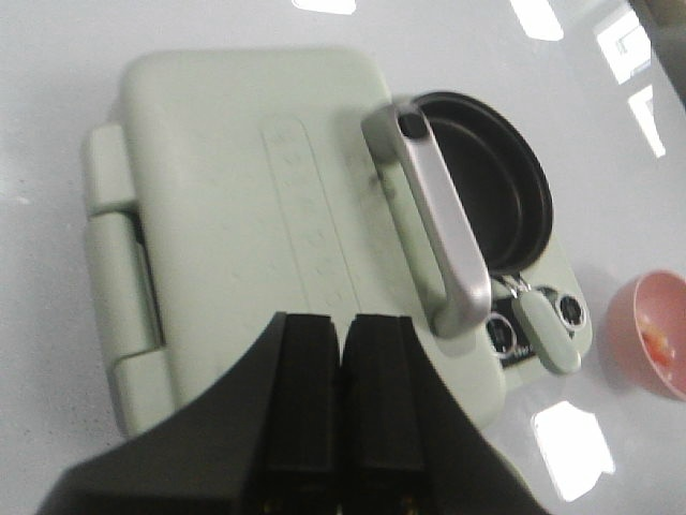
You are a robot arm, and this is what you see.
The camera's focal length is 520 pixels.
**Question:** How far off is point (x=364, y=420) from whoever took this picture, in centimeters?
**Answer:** 8.1

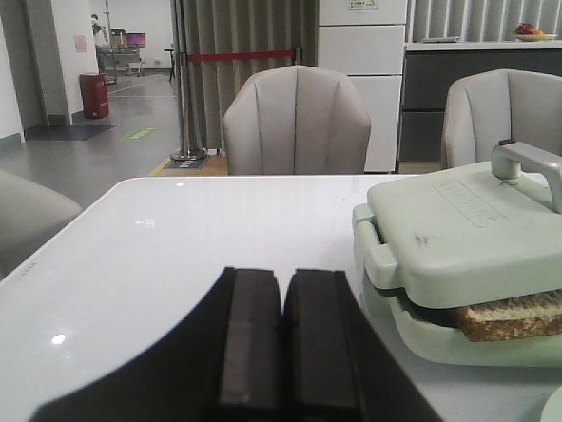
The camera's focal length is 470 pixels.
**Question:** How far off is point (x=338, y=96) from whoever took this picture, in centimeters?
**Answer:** 155.6

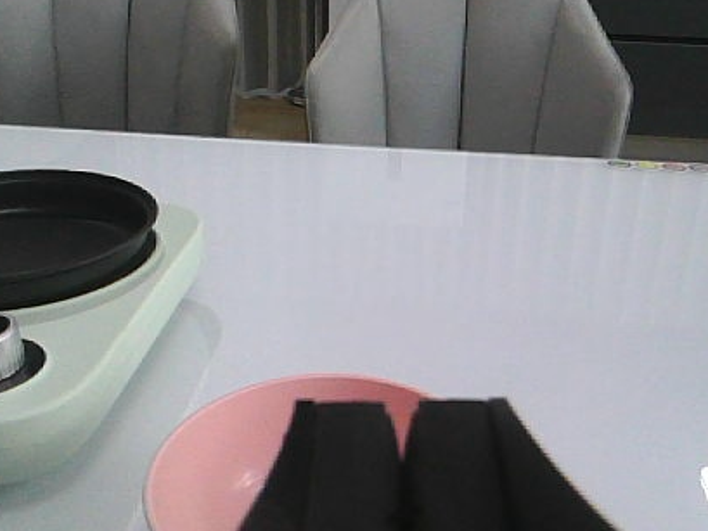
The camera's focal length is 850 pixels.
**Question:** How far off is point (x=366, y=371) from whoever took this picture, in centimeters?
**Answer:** 50.9

